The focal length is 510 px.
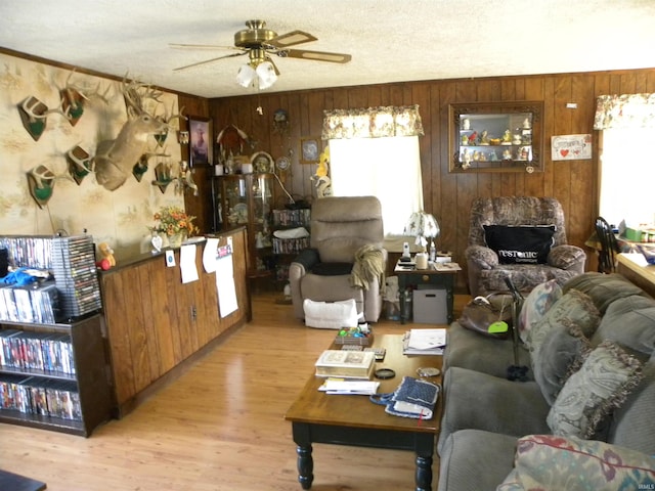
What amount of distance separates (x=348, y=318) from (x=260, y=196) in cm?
199

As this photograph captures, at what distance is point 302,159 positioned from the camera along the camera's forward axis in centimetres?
582

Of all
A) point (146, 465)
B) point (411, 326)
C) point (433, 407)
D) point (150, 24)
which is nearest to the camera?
point (433, 407)

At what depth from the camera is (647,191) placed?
497 cm

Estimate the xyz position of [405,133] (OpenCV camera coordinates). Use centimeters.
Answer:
(83, -118, 535)

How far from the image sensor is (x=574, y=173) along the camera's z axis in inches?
204

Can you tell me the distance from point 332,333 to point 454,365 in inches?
77.1

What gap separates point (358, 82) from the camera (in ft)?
17.2

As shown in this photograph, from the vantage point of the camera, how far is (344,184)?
5652 millimetres

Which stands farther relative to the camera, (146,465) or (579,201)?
(579,201)

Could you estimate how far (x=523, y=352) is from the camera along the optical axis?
8.61 feet

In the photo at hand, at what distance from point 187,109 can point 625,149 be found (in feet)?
15.0

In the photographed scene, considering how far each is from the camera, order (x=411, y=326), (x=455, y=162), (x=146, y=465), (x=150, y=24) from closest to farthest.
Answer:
(x=146, y=465), (x=150, y=24), (x=411, y=326), (x=455, y=162)

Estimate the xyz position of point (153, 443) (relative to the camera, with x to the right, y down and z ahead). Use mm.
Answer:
(-939, 1065, 2727)

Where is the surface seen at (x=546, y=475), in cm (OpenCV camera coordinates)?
(50, 53, 116)

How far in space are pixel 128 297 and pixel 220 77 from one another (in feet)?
8.19

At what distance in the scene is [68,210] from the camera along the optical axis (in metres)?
4.02

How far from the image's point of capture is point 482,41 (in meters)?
3.70

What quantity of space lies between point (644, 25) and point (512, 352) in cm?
244

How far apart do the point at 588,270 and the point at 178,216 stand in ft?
13.6

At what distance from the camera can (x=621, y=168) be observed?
498 centimetres

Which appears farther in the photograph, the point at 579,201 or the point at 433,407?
the point at 579,201

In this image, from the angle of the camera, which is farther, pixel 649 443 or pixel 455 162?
pixel 455 162
